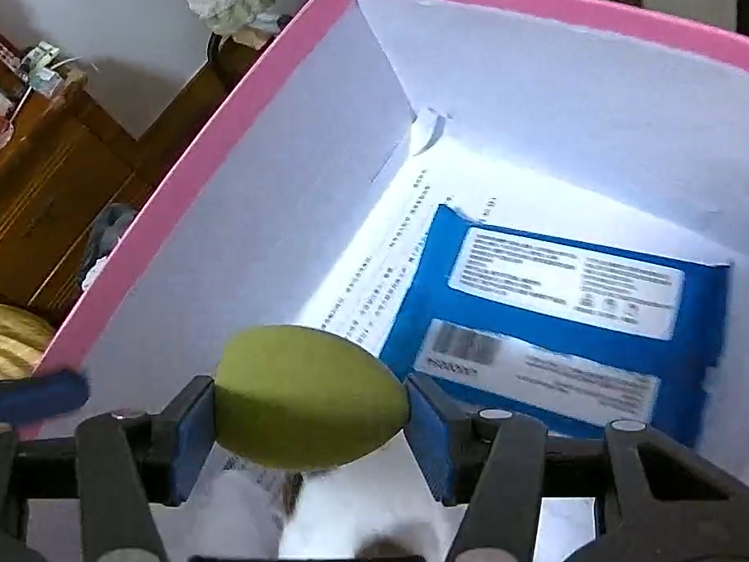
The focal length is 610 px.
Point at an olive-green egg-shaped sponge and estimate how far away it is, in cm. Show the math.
Position in the image: (303, 399)
Edge pixels: (311, 329), (311, 469)
Span in pixels = 469 − 329 = 140 px
True span ≈ 3.4 cm
Distance = focal length × true span / span in pixels = 610 × 3.4 / 140 = 14.8 cm
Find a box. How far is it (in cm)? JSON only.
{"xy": [556, 114], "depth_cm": 21.8}
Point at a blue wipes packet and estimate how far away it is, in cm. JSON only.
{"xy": [582, 337], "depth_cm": 20.6}
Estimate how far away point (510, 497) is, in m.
0.07
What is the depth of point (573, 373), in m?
0.20
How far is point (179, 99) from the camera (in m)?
1.52
